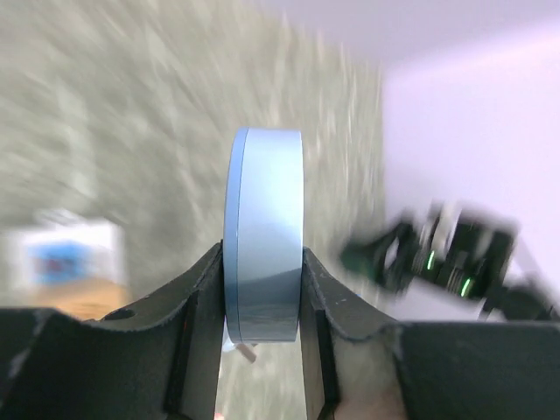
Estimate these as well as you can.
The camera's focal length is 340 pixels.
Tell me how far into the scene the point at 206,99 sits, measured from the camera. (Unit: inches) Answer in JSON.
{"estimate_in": 16.9}
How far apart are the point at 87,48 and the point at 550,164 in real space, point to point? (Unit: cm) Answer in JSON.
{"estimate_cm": 73.5}
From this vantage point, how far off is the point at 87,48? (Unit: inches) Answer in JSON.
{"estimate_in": 12.9}
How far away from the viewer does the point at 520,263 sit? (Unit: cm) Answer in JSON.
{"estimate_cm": 64.8}
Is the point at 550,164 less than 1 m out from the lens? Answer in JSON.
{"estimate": true}
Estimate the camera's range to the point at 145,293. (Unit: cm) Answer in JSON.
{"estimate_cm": 37.0}
